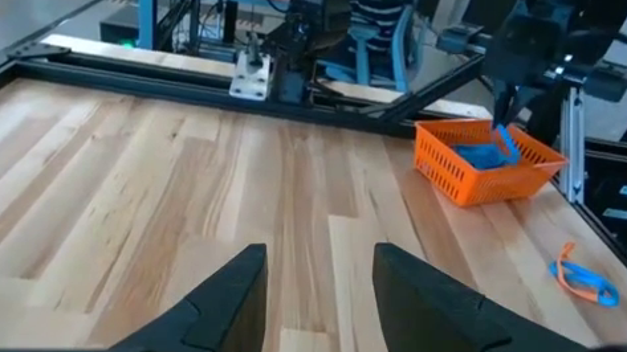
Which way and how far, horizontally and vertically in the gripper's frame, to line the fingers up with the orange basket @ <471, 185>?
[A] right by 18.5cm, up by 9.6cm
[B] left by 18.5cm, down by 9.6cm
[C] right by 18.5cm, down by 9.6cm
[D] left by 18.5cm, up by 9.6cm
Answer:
[C]
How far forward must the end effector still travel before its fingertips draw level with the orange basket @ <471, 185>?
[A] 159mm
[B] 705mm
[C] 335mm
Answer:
[C]
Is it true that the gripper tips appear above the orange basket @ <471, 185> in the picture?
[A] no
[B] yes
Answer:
[A]
